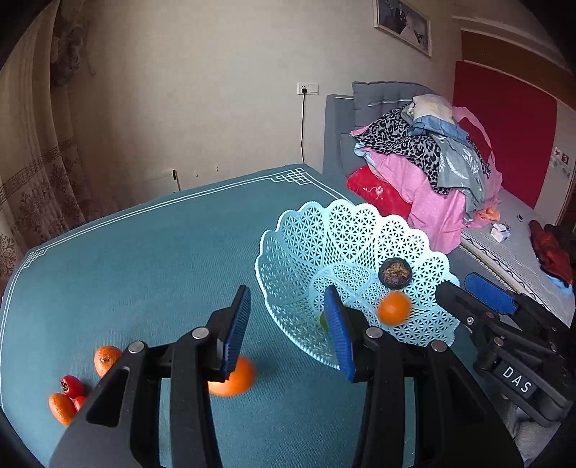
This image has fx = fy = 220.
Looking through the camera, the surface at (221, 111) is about one hundred sixteen centimetres away.
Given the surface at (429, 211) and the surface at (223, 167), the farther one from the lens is the surface at (223, 167).
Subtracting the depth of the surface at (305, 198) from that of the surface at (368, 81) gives one hundred eight centimetres.
